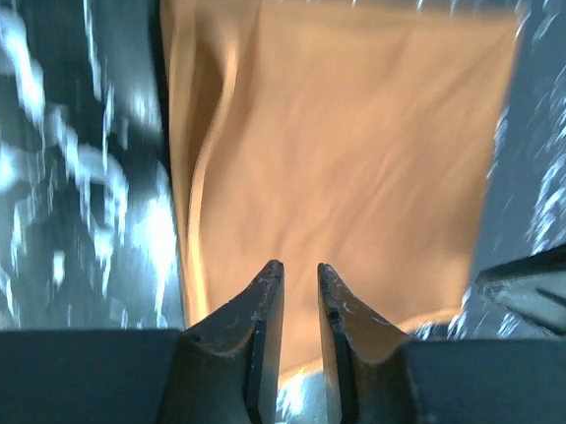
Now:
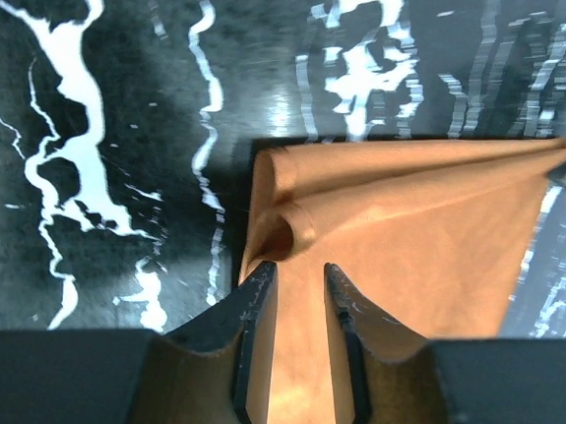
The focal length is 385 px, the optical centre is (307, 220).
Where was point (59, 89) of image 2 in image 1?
out of view
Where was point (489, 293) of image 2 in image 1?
[457, 153]
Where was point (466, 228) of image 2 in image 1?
[405, 58]
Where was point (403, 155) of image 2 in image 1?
out of view
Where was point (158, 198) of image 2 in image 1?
out of view
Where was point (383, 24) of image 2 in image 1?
out of view
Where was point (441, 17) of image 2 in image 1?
out of view
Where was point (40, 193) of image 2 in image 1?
out of view
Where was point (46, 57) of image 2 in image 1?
out of view
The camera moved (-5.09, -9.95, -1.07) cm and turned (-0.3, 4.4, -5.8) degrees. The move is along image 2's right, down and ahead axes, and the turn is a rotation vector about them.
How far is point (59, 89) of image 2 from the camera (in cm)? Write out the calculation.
In image 1: out of view, so can't triangulate
Depth ≈ 10.1 cm
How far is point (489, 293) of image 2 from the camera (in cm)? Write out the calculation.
In image 1: (457, 153)
Lens distortion: small
Without the rotation = (457, 153) rotated by (0.3, -4.4, 5.8) degrees = (430, 166)
Shift in y = 166 − 293 = -127 px
Pixels from centre = 166 − 220 = -54 px
Depth = (focal length × move down − pixels from centre × move ahead) / shift = (385 × (-9.95) − (-54) × (-1.07)) / (-127) = (-3830.75 − 57.78) / (-127) = -3888.53 / (-127) = 30.6 cm
